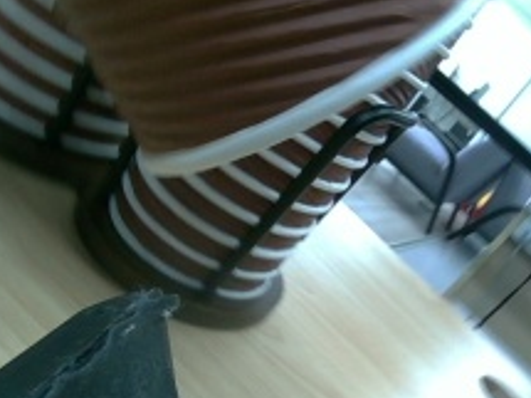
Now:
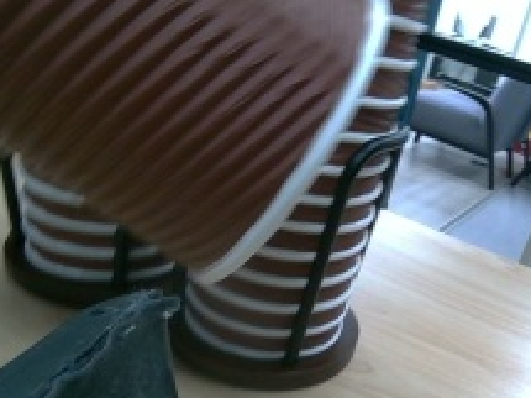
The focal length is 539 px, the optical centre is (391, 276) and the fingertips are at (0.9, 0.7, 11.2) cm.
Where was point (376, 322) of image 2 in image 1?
[300, 296]
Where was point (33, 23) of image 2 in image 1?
out of view
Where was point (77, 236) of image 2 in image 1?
[23, 70]
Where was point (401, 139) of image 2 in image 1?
[406, 119]
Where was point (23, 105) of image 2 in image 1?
out of view
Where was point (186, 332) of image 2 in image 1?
[108, 224]
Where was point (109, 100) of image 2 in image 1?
out of view
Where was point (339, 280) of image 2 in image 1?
[290, 234]
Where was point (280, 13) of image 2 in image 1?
out of view
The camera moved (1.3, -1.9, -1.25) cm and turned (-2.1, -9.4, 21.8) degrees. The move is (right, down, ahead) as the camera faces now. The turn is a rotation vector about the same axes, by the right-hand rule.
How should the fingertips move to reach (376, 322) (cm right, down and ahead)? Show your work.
Same point in image 1: (300, 296)
Lens distortion: small
Without the rotation = (300, 296) rotated by (2.1, 9.4, -21.8) degrees = (397, 292)
Parallax in y = 292 − 322 = -30 px
Pixels from centre = 292 − 276 = 16 px
Depth = (focal length × move down − pixels from centre × move ahead) / parallax = (539 × (-1.9) − 16 × (-1.25)) / (-30) = (-1024.1 − (-20)) / (-30) = -1004.1 / (-30) = 33.5 cm
Right of the camera = (x − centre x) × depth / focal length = (376 − 391) × 33.5 / 539 = -0.9 cm
Down from the camera = (y − centre y) × depth / focal length = (322 − 276) × 33.5 / 539 = 2.9 cm
From the fingertips = (right, down, depth) − fingertips = (-0.9, 2.9, 33.5) − (0.9, 0.7, 11.2) = (-1.8, 2.2, 22.3) cm
If I closed now, would that point be between the fingertips? no
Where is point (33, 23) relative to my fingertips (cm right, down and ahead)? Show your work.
Same point in image 1: out of view, so can't triangulate
Estimated depth ≈ 9.5 cm
Right of the camera = (x − centre x) × depth / focal length = (33 − 391) × 9.5 / 539 = -6.3 cm
Down from the camera = (y − centre y) × depth / focal length = (23 − 276) × 9.5 / 539 = -4.5 cm
From the fingertips = (right, down, depth) − fingertips = (-6.3, -4.5, 9.5) − (0.9, 0.7, 11.2) = (-7.2, -5.2, -1.7) cm
If I closed now, would that point be between the fingertips? no
